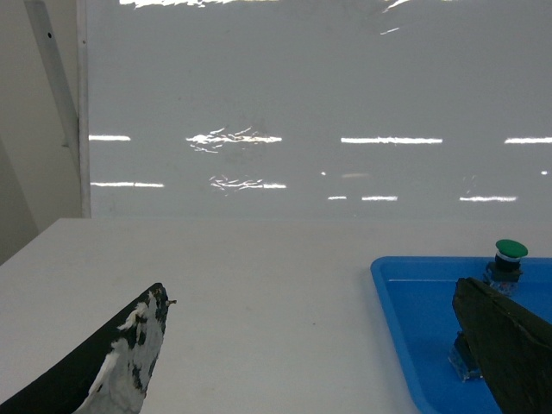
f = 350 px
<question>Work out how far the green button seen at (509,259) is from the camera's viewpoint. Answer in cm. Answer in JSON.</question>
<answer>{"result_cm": 45.7}</answer>
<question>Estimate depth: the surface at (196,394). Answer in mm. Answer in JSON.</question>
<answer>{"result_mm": 372}</answer>
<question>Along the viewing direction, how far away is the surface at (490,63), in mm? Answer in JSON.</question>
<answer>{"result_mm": 648}</answer>
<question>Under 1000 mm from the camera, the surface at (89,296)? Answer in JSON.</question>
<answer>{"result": true}</answer>
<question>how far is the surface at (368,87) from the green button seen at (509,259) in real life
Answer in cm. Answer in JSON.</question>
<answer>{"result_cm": 38.7}</answer>
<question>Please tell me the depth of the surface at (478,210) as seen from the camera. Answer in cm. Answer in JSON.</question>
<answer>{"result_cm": 69.0}</answer>
